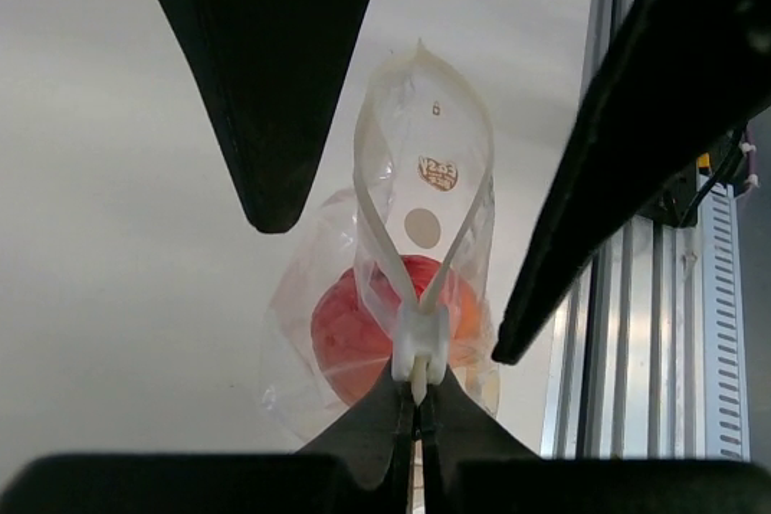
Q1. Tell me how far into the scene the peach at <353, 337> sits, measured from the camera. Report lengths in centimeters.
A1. It's about 19.2cm away.

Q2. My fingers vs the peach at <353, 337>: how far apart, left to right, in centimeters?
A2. 2.4cm to the left.

